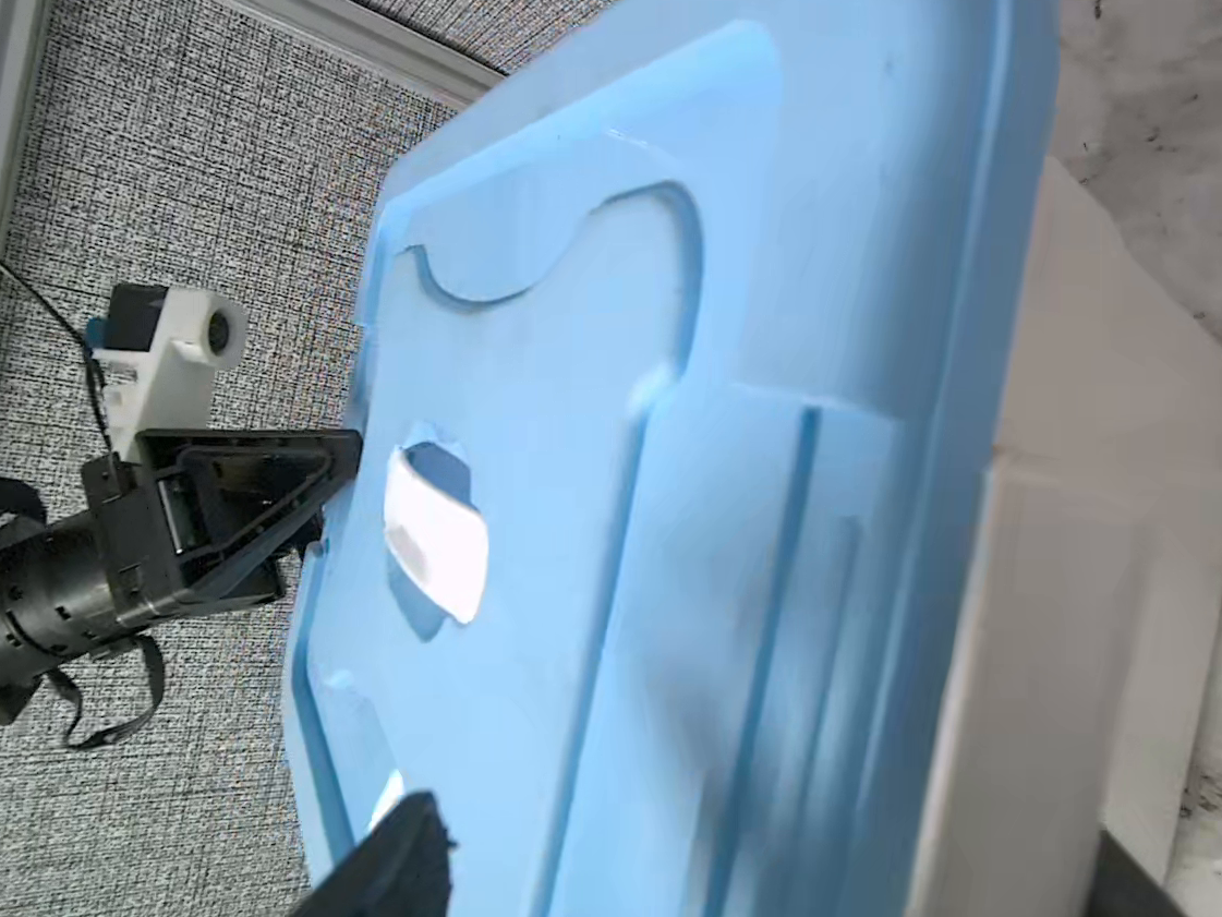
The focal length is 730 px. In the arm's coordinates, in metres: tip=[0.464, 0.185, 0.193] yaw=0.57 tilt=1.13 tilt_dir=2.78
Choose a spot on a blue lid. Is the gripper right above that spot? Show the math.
Blue lid: at (692, 275)
Going straight down, the gripper lands at: (726, 834)
Error right in the image ≈ 0.002 m
Error up in the image ≈ 0.075 m
Image right, in the arm's axes = (cos(yaw), sin(yaw)) = (cos(0.57), sin(0.57)) = (0.842, 0.540)
Image up, in the arm's axes = (-sin(yaw), cos(yaw)) = (-0.540, 0.842)
Move = error right × image right + error up × image up = 0.002 × (0.842, 0.540) + 0.075 × (-0.540, 0.842) = (-0.039, 0.064) m
New position = tip + move = (0.464, 0.185) + (-0.039, 0.064) = (0.425, 0.249) m
Distance to move = √((-0.039)² + 0.064²) = 0.075 m
Lined up (within 0.02 m)? 0.075 ≥ 0.02, so no
